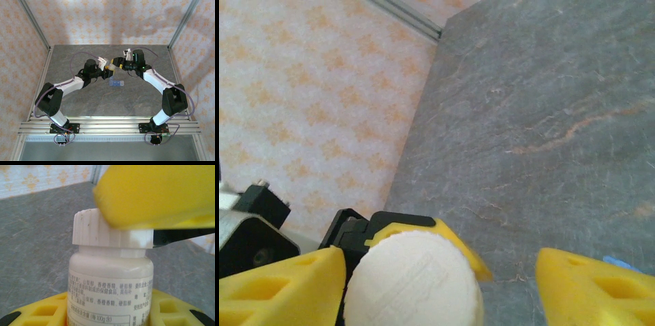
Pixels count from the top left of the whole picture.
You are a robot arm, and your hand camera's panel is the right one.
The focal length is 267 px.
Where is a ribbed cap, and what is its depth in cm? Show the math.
Location: (413, 281)
Endpoints: (351, 278), (475, 278)
Span in the image = 475 − 351 = 124 px
Physical span ≈ 3.9 cm
Depth = focal length × physical span ÷ span in the image = 267 × 3.9 ÷ 124 = 8.4 cm
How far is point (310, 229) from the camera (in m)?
0.685
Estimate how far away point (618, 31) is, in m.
0.294
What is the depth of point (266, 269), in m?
0.073
